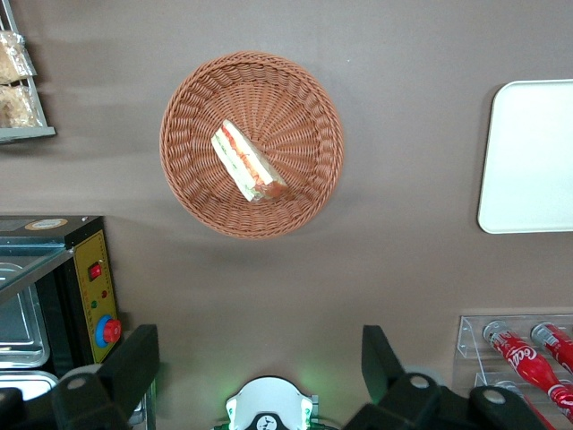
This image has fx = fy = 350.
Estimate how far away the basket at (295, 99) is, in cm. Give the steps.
True size ≈ 29.2 cm
Edge pixels: (251, 52), (251, 238)
Size in the image = 238 - 52 = 186 px
Distance = focal length × true size / size in the image = 350 × 29.2 / 186 = 54.9 cm
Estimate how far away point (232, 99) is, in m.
0.568
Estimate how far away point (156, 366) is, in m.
0.147
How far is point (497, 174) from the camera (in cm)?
61.5
